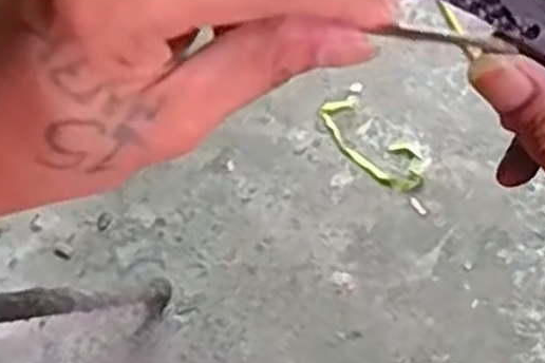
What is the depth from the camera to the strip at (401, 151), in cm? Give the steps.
Opposite edges: (322, 105), (421, 187)
True size parallel to the image plane ~ 17.0 cm
Size in the image = sqrt((421 - 322)**2 + (187 - 105)**2) = 129 px
Focal length ~ 820 px
Depth = focal length * true size / size in the image = 820 * 17.0 / 129 = 108.1 cm
